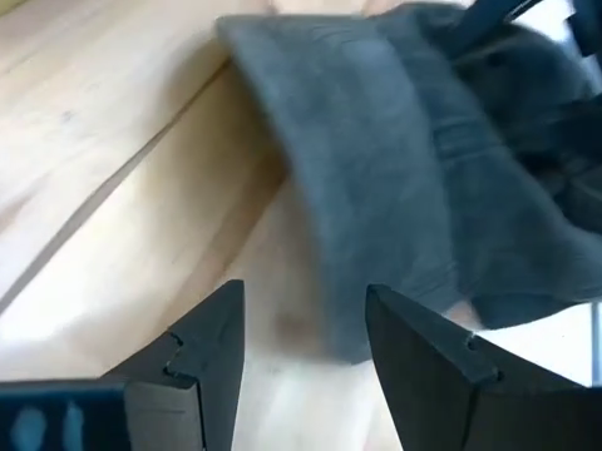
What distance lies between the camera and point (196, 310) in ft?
0.277

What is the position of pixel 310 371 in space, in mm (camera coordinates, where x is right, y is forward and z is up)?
(3, 146, -52)

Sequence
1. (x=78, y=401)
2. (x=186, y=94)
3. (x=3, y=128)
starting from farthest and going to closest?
(x=186, y=94) → (x=3, y=128) → (x=78, y=401)

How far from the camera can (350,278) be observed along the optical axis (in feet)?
0.444

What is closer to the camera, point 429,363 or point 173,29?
point 429,363

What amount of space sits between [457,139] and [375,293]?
96mm

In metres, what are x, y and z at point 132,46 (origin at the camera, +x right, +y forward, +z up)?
(-0.053, 0.124, 0.056)

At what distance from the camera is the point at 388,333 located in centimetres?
9.1

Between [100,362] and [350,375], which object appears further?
[350,375]

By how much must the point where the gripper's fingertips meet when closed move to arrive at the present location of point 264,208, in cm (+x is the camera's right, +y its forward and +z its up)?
(-1.6, 3.7, 2.6)

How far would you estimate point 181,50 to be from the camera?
0.136 meters

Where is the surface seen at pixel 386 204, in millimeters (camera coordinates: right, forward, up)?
(30, 147, 7)

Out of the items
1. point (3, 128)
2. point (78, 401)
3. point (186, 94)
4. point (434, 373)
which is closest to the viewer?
point (78, 401)

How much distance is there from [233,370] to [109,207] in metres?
0.058

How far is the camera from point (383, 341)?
0.310 ft

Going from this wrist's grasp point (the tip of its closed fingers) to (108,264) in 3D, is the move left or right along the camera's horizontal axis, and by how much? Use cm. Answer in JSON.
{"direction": "left", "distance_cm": 5.5}

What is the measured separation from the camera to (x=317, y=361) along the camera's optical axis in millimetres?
149

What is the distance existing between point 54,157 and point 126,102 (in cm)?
2.8

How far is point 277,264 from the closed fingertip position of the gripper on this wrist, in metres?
0.038

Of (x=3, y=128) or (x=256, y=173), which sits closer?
(x=3, y=128)

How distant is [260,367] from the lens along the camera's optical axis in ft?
0.433

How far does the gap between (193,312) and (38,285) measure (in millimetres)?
43

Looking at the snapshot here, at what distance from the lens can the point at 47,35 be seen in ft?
0.351

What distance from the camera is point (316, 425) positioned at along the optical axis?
143mm

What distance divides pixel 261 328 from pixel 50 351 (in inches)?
2.49

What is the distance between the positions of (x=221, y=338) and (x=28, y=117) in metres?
0.079

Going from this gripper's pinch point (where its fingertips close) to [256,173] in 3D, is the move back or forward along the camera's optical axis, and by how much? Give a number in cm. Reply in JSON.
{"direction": "forward", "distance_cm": 3.8}
